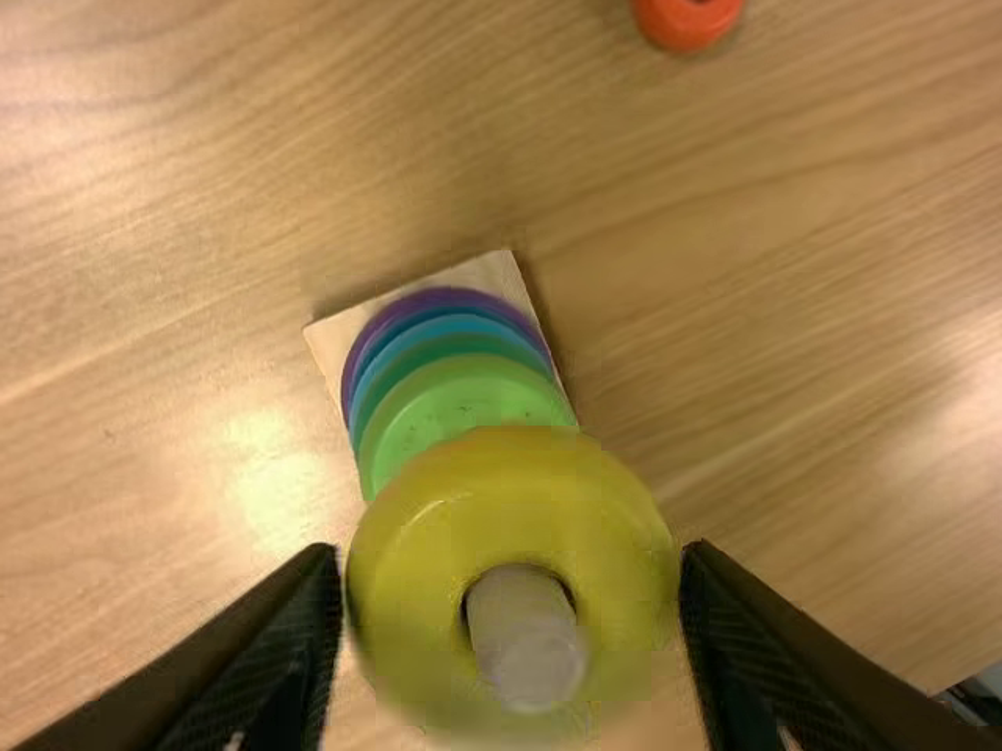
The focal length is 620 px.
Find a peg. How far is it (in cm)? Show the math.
Position in the image: (525, 634)
Endpoints: (510, 565), (544, 711)
Apparent span = sqrt((544 - 510)**2 + (711 - 565)**2) = 150 px
True span ~ 1.7 cm
Depth = focal length * true span / apparent span = 620 * 1.7 / 150 = 7.0 cm
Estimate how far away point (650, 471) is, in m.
0.280
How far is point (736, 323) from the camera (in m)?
0.272
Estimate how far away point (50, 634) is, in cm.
24.9
